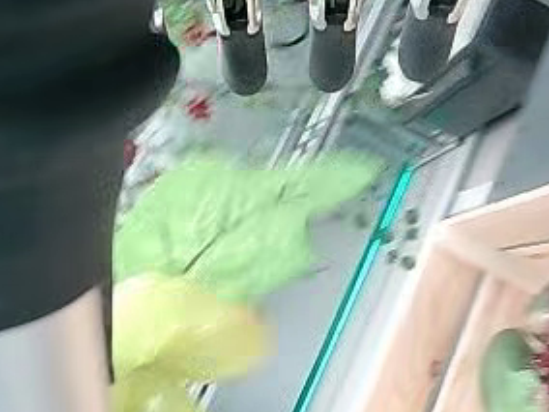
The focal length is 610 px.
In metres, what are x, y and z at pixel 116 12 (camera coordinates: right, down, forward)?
(-0.015, -0.018, 0.057)

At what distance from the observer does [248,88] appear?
211 mm

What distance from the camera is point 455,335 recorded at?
538 millimetres

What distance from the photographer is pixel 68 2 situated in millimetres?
52

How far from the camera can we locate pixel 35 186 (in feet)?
0.20

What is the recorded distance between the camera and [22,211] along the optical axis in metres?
0.06

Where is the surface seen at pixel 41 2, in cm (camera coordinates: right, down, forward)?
(-1.9, -1.7, 5.1)

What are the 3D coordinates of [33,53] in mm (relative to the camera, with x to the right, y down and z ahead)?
(-21, -13, 53)

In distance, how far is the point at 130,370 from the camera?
13.3 cm

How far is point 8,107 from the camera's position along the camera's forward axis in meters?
0.05

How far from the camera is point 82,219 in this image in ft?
0.21

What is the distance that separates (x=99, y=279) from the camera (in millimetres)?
71
